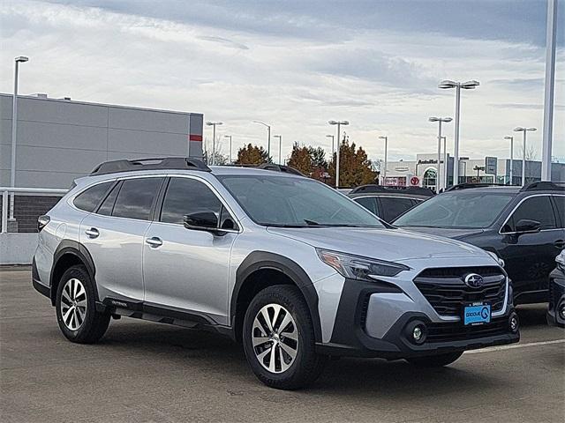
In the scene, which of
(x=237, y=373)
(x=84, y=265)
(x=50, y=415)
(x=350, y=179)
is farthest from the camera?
(x=350, y=179)

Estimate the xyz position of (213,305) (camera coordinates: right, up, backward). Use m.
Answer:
(-0.57, -0.77, -7.12)

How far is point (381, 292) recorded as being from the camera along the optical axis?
614 centimetres

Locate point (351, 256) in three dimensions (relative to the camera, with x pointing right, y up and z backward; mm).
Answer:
(507, -326, -6316)

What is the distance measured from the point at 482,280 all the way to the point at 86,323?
12.8ft

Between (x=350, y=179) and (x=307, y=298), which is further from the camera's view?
(x=350, y=179)

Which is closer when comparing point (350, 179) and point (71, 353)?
point (71, 353)

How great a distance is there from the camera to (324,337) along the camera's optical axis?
6.23 metres

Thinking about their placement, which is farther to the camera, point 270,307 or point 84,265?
point 84,265

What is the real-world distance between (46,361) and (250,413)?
8.09 feet

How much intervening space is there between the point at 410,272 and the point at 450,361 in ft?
5.51

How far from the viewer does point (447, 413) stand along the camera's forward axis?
19.9 feet

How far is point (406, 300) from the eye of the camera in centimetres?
613

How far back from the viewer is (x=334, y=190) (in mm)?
8484

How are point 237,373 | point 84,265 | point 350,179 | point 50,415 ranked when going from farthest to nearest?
1. point 350,179
2. point 84,265
3. point 237,373
4. point 50,415

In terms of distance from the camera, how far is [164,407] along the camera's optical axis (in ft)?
19.9

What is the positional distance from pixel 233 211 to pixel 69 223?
7.74ft

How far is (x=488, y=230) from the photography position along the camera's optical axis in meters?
9.95

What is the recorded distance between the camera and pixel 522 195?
10578 millimetres

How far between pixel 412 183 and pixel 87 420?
177ft

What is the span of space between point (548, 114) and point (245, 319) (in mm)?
11978

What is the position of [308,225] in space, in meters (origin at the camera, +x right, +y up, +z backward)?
(0.22, -0.12, -7.31)

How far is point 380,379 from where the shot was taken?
7180 millimetres
